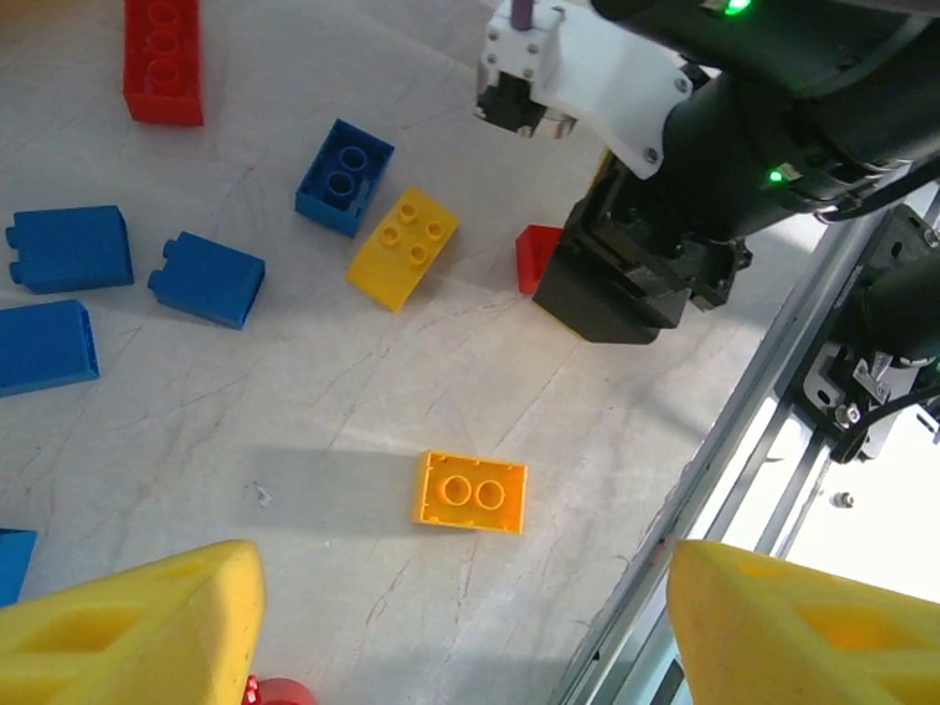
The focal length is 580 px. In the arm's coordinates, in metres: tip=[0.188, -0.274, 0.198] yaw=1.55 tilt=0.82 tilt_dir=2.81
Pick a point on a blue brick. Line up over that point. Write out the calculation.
Blue brick: pixel (341, 182)
Spot straight below the gripper: (340, 552)
Offset right in the picture ≈ -0.013 m
Offset up in the picture ≈ 0.173 m
Picture right, in the arm's axes = (cos(yaw), sin(yaw)) = (cos(1.55), sin(1.55)) = (0.021, 1.000)
Picture up, in the arm's axes = (-sin(yaw), cos(yaw)) = (-1.000, 0.021)
Move = offset right × picture right + offset up × picture up = -0.013 × (0.021, 1.000) + 0.173 × (-1.000, 0.021) = (-0.173, -0.009) m
Target = tip + move = (0.188, -0.274) + (-0.173, -0.009) = (0.015, -0.283) m
Length of the move = √((-0.173)² + (-0.009)²) = 0.173 m
Lined up to begin with (within 0.02 m)? 0.173 ≥ 0.02, so no
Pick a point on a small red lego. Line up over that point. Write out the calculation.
Small red lego: pixel (536, 243)
Spot straight below the gripper: (340, 552)
Offset right in the picture ≈ 0.089 m
Offset up in the picture ≈ 0.153 m
Picture right, in the arm's axes = (cos(yaw), sin(yaw)) = (cos(1.55), sin(1.55)) = (0.021, 1.000)
Picture up, in the arm's axes = (-sin(yaw), cos(yaw)) = (-1.000, 0.021)
Move = offset right × picture right + offset up × picture up = 0.089 × (0.021, 1.000) + 0.153 × (-1.000, 0.021) = (-0.151, 0.092) m
Target = tip + move = (0.188, -0.274) + (-0.151, 0.092) = (0.037, -0.182) m
Length of the move = √((-0.151)² + 0.092²) = 0.177 m
Lined up to begin with (within 0.02 m)? 0.177 ≥ 0.02, so no
